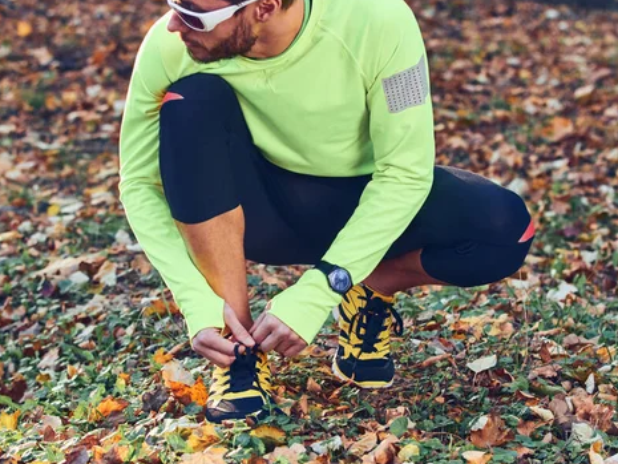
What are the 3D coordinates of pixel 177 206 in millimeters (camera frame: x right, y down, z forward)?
(-361, -69, 2768)

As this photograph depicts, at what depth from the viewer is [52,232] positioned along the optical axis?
4.78m

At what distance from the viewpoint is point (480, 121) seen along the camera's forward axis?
6.34 meters

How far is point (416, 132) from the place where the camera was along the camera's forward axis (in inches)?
108

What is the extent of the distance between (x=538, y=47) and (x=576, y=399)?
207 inches

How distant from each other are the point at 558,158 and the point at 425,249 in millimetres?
3009

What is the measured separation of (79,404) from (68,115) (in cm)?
366

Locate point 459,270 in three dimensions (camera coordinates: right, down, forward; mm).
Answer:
(440, 113, 2953)

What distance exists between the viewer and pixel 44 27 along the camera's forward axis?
788 centimetres

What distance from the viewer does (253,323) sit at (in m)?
2.96

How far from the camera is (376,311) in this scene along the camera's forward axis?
10.3ft

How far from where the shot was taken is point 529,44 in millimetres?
7858

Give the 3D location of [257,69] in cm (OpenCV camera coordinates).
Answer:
(-14, -44, 276)

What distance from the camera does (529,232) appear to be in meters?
3.01

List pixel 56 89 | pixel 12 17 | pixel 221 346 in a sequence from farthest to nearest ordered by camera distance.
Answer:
pixel 12 17, pixel 56 89, pixel 221 346

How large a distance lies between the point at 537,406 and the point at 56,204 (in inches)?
116

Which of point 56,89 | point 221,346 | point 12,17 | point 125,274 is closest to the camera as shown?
point 221,346

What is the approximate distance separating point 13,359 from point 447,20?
5565 millimetres

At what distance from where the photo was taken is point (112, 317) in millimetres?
3834

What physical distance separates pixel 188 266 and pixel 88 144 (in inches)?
135

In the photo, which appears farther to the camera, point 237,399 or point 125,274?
point 125,274

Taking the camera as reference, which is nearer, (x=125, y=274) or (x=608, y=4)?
(x=125, y=274)

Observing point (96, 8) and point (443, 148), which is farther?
point (96, 8)
